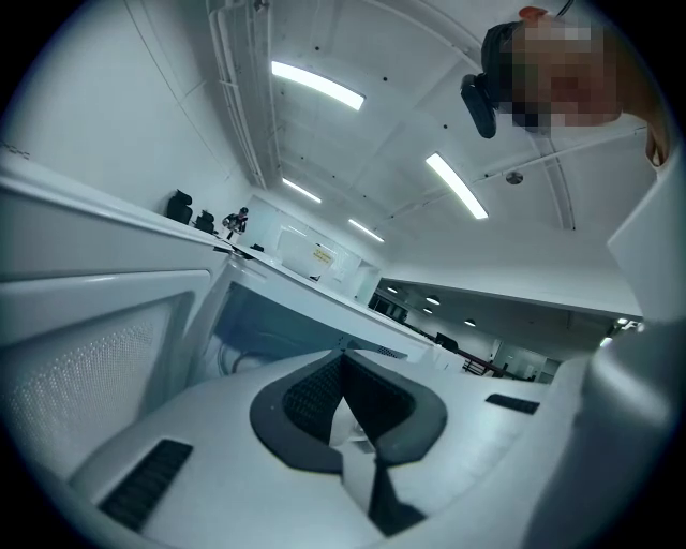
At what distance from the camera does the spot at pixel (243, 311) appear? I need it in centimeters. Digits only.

35.0

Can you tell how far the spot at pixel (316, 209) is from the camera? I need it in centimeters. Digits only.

541.5

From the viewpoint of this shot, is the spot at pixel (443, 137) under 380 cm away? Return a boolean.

True

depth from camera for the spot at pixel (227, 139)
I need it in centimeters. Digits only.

247.2

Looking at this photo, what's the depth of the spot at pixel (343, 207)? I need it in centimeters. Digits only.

551.6

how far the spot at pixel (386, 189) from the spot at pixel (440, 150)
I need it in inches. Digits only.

68.5

